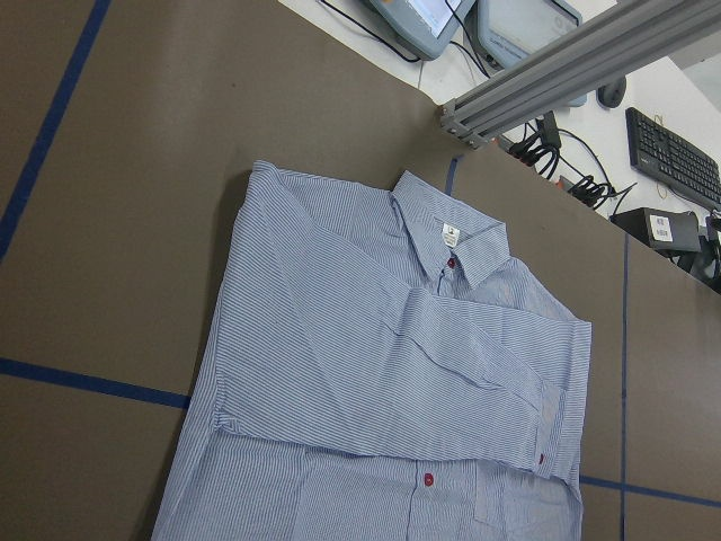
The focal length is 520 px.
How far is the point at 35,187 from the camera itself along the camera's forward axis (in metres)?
0.375

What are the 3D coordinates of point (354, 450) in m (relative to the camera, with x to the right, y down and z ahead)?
(-0.006, 0.163, 0.483)

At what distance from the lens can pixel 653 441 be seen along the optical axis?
2.672 feet

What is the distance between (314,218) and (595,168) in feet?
2.523

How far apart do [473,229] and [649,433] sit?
0.463 meters

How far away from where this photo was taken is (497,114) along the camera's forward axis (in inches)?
23.52

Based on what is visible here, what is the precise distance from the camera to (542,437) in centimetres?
64.4

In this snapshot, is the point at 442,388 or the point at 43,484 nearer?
the point at 43,484

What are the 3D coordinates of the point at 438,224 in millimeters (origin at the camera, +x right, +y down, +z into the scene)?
(90, -56, 608)

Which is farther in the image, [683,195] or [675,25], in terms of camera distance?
[683,195]

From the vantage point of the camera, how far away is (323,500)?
0.462 metres

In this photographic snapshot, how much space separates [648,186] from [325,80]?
93.0 cm

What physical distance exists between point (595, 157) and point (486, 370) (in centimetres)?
66.2

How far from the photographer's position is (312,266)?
1.633 ft

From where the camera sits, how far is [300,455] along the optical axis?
0.455 metres

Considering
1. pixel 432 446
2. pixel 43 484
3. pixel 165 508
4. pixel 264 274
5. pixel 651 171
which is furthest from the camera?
pixel 651 171

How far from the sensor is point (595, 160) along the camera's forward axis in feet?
3.485

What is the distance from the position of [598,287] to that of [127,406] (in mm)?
676

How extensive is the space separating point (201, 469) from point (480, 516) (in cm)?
31.8

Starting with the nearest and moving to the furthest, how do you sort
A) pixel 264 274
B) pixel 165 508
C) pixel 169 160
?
pixel 165 508
pixel 169 160
pixel 264 274

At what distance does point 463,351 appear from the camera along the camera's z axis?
1.952 ft

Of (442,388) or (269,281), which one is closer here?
(269,281)

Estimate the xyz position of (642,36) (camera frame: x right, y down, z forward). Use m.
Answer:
(0.249, -0.209, 0.461)
